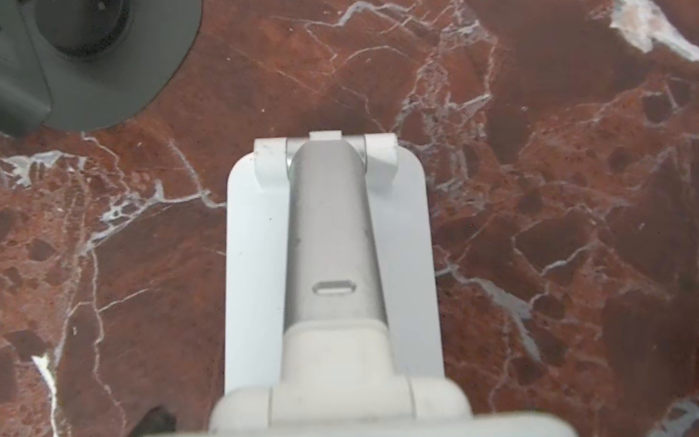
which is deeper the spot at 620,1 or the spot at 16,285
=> The farther one is the spot at 620,1.
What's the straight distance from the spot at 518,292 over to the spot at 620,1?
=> Somewhere around 0.118 m.
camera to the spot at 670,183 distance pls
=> About 0.174 m.
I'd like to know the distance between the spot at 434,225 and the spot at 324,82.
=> Roughly 0.063 m.
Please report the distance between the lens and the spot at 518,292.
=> Maybe 0.165 m.
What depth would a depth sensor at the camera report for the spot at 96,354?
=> Its depth is about 0.157 m.
